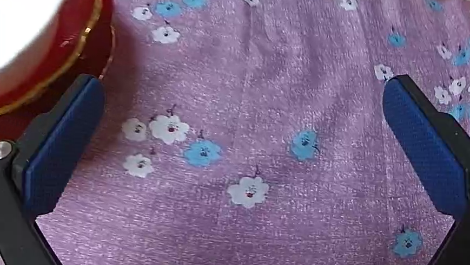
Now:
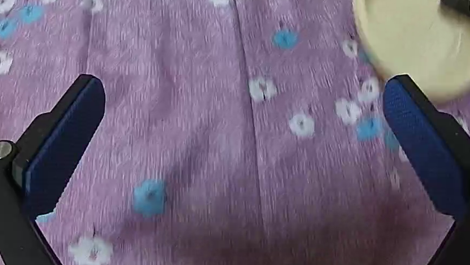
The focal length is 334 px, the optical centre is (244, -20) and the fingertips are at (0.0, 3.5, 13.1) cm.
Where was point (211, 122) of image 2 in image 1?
[349, 92]
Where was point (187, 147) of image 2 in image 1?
[333, 108]
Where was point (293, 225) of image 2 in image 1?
[407, 174]
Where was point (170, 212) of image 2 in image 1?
[318, 157]
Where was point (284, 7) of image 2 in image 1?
[394, 17]
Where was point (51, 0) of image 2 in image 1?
out of view
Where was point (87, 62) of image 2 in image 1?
[250, 41]
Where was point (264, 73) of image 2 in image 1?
[384, 62]
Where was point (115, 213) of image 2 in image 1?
[275, 157]
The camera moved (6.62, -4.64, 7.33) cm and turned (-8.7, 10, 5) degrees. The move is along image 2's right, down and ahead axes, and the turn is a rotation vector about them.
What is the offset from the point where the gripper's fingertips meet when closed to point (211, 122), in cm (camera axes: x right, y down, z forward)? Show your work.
Same point in image 1: (349, 92)
Lens distortion: noticeable, but triangulation still works here
Corrected for the turn = (349, 92) rotated by (8.7, -10, -5) degrees = (292, 28)
Disparity in y = 28 - 122 = -94 px
Pixels from centre = 28 - (-20) = 48 px
Depth = (focal length * move down - pixels from centre * move ahead) / disparity = (334 * (-4.64) - 48 * 7.33) / (-94) = (-1549.76 - 351.84) / (-94) = -1901.6 / (-94) = 20.2 cm
Right of the camera: about -2.2 cm
Down from the camera: about 9.2 cm
Offset = (right, down, depth) - fingertips = (-2.2, 9.2, 20.2) - (0.0, 3.5, 13.1) = (-2.2, 5.7, 7.1) cm
Would closing now pinch that exact spot? no
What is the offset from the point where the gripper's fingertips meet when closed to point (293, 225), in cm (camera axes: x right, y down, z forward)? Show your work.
Same point in image 1: (407, 174)
Lens distortion: too large to triangulate
Estimated depth: about 16.3 cm
Right of the camera: about 3.0 cm
Down from the camera: about 15.0 cm
Offset = (right, down, depth) - fingertips = (3.0, 15.0, 16.3) - (0.0, 3.5, 13.1) = (3.0, 11.5, 3.2) cm
Would closing now pinch that exact spot? no
